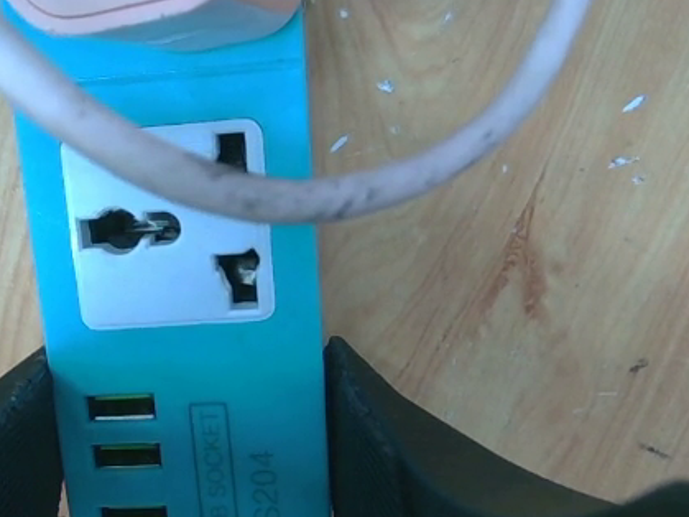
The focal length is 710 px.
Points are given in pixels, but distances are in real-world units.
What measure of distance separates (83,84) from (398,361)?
0.09 meters

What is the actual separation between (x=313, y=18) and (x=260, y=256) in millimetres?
52

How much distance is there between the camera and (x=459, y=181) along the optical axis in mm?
145

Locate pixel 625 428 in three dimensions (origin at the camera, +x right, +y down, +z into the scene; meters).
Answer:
(0.056, 0.035, 0.155)

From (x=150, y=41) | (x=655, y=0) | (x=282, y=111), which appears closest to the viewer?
(x=150, y=41)

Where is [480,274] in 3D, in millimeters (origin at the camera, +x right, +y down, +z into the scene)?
(27, 3, 149)

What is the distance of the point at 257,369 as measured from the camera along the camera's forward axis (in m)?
0.12

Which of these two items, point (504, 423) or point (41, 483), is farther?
point (504, 423)

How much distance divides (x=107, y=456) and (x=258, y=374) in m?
0.03

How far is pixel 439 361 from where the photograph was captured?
0.15 metres

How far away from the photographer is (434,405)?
155 millimetres

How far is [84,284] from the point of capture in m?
0.12

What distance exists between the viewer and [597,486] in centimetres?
15.8

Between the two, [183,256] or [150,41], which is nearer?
[150,41]

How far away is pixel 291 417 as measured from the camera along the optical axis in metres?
0.12

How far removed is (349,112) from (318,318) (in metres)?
0.05

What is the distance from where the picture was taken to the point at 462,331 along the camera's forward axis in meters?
0.15

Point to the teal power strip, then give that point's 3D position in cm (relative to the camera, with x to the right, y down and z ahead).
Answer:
(186, 356), at (-2.7, 1.7, 11.9)
